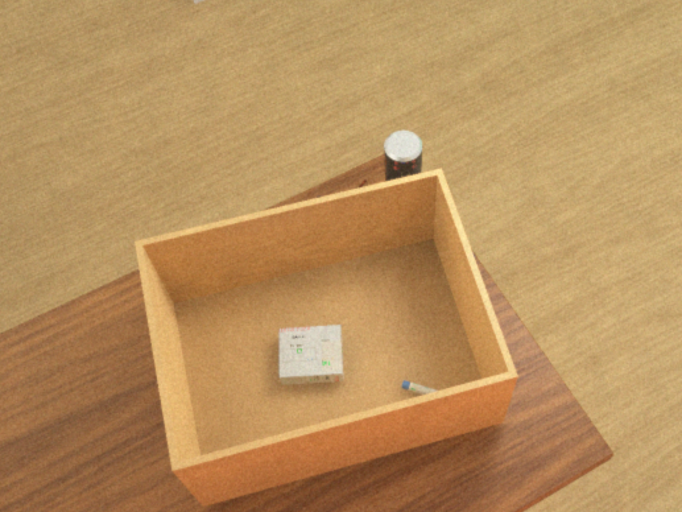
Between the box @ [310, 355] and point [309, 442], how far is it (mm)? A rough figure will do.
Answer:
~185 mm
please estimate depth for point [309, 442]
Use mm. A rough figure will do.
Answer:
About 1013 mm.
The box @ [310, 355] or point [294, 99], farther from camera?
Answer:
It would be point [294, 99].
